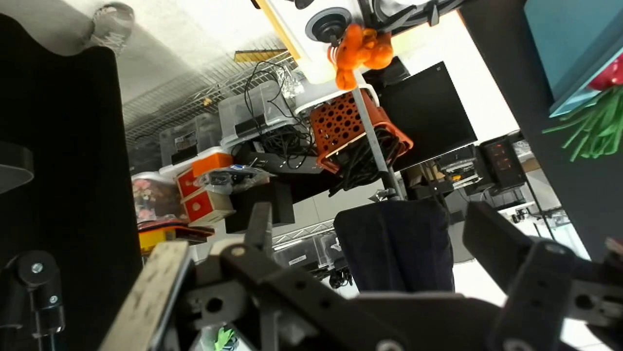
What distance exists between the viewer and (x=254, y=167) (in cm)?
137.7

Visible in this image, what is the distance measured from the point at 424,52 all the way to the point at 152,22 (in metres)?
1.067

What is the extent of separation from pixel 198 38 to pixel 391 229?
90.5cm

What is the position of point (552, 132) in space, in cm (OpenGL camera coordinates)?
(24.8, 4.4, -36.5)

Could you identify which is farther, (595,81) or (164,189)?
(164,189)

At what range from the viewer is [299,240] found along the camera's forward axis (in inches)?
45.18

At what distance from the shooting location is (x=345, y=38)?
37.5 cm

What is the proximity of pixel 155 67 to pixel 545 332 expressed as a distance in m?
1.447

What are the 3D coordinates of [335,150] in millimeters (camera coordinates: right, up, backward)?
(84, 84, -1202)

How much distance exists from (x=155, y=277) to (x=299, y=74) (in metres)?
1.268

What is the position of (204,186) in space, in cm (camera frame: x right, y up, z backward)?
(-41.8, -4.6, -140.8)

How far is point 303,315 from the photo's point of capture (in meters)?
0.081

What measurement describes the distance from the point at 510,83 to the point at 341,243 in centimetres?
66.9

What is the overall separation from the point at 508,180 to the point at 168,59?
3.059 meters

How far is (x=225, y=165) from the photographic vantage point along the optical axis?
135.2cm

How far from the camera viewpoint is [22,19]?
990mm

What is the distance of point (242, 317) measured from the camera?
0.344 ft

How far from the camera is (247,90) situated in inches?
53.09

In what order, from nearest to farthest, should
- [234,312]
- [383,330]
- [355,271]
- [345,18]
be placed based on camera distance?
[383,330], [234,312], [345,18], [355,271]

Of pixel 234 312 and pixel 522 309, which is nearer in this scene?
pixel 522 309

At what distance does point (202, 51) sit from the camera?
1.292 meters

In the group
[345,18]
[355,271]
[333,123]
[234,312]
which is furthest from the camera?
[333,123]

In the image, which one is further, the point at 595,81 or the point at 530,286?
the point at 595,81
